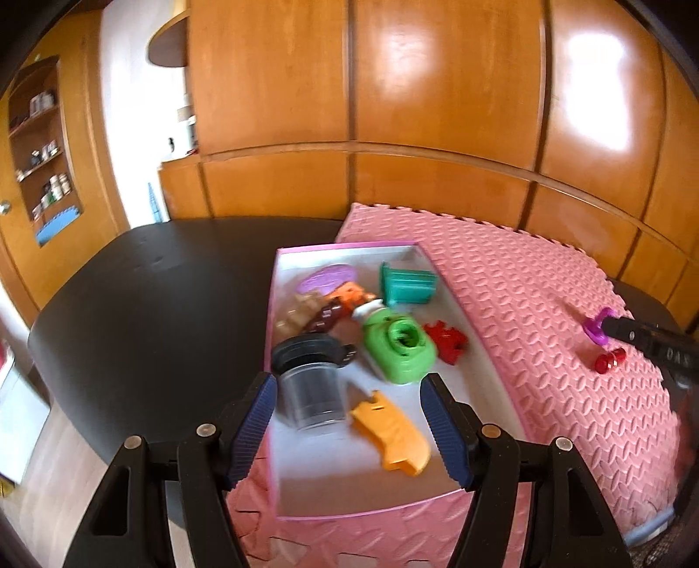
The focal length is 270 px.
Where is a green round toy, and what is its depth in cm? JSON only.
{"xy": [400, 350], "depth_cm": 19.9}
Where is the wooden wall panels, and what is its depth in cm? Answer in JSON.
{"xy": [437, 88], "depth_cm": 34.3}
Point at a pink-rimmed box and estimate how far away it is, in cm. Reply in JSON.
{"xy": [350, 249], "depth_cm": 33.8}
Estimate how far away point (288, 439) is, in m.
0.181
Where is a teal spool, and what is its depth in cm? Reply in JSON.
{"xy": [408, 286], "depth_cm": 27.4}
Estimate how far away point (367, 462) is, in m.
0.169
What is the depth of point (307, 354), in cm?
18.7
